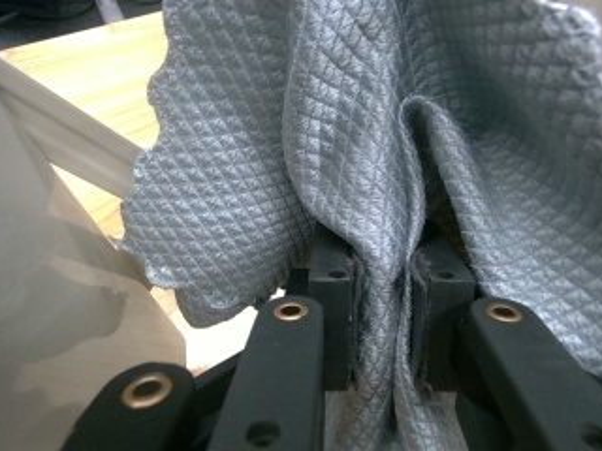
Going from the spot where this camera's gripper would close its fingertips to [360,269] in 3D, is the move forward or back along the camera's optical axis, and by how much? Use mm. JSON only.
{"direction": "back", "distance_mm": 27}

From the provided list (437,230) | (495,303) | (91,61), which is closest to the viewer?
(495,303)

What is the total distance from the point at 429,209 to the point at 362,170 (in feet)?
0.070

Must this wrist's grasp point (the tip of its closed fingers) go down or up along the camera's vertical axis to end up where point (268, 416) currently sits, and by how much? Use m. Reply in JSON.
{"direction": "down", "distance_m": 0.017}

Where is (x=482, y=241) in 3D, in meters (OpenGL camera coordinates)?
(0.038, -0.003, -0.083)

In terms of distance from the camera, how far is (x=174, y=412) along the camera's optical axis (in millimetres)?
55

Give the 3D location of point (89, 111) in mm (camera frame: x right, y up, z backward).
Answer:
(-128, 69, -256)

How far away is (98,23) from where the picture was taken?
1.391m

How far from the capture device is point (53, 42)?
0.295 metres

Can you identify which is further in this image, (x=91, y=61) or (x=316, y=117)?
(x=91, y=61)

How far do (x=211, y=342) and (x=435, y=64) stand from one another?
0.460 ft

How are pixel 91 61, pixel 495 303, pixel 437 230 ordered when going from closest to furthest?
pixel 495 303 < pixel 437 230 < pixel 91 61

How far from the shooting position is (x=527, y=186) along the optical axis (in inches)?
3.16

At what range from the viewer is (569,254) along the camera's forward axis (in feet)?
0.251

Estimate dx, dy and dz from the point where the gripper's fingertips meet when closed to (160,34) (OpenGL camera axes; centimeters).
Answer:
(-11.9, 14.4, -18.8)

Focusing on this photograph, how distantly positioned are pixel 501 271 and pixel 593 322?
0.019m

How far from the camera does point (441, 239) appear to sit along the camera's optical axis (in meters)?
0.088

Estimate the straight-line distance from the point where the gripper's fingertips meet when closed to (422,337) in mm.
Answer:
37

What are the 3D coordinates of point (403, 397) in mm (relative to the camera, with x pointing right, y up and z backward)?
(21, -35, -81)

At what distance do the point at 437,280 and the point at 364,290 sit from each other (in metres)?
0.016

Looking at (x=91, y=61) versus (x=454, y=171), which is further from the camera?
(x=91, y=61)

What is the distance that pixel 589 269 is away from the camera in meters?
0.074

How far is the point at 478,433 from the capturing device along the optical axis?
6.5 centimetres

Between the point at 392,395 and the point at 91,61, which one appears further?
the point at 91,61

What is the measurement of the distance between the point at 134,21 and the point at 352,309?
31.2 cm

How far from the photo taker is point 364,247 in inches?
3.30

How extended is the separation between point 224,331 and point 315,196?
11.1 centimetres
